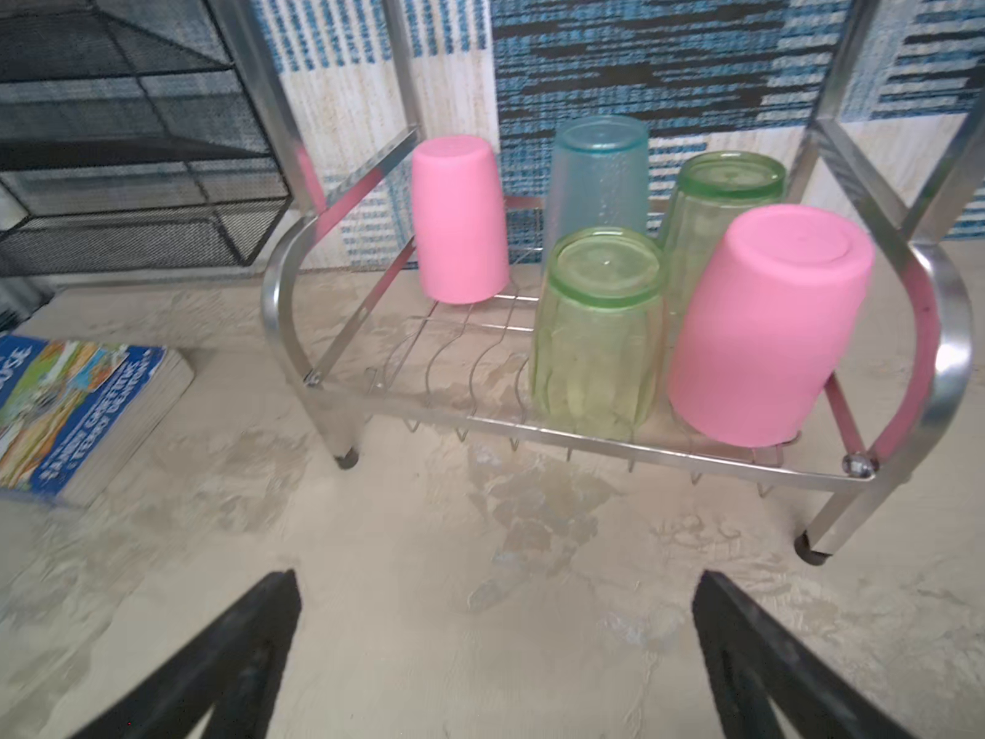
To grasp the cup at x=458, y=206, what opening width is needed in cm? approximately 7cm
